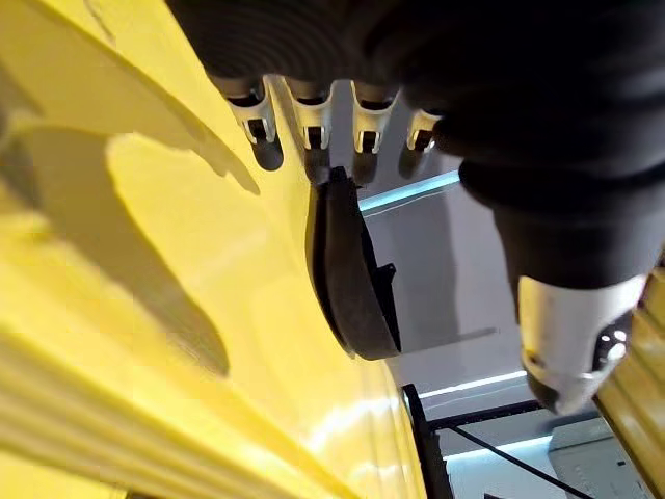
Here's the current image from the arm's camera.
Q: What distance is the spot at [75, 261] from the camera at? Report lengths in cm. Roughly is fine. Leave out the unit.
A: 7
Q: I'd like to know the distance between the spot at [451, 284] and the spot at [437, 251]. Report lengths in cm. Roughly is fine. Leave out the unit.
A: 17
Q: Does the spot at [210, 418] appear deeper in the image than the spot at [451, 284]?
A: no
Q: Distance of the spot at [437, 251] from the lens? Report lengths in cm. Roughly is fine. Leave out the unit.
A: 99
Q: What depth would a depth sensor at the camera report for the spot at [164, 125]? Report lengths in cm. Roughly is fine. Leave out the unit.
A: 16
